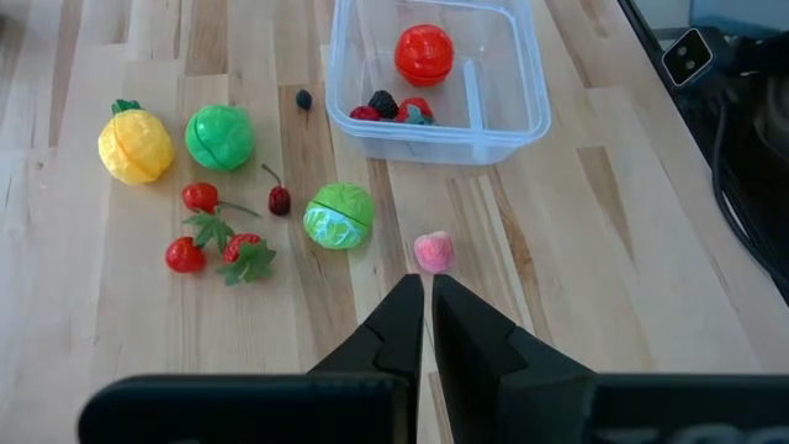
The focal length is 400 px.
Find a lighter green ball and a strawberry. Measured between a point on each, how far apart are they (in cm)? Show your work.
Lighter green ball: pixel (340, 209), depth ≈ 28.6 cm
Strawberry: pixel (248, 257), depth ≈ 28.4 cm
Offset in the image plane ≈ 7.4 cm
Depth offset = 28.6 - 28.4 = 0.2 cm
Total distance = √(offset in the image plane² + depth offset²) = √(7.4² + 0.2²) = 7.4 cm
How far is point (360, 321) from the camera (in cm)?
29.4
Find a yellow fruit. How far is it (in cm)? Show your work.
Position in the image: (136, 143)
Edges: (115, 175), (154, 116)
Span in pixels = √((154 - 115)² + (175 - 116)²) = 71 px
Physical span ≈ 5.4 cm
Depth = focal length × physical span / span in pixels = 400 × 5.4 / 71 = 30.4 cm
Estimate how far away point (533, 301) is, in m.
0.316
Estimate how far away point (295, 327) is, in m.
0.287
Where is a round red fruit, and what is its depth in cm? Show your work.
Position in the image: (185, 257)
Edges: (172, 242), (195, 271)
Span in pixels = √((195 - 172)² + (271 - 242)²) = 37 px
Physical span ≈ 2.6 cm
Depth = focal length × physical span / span in pixels = 400 × 2.6 / 37 = 28.1 cm
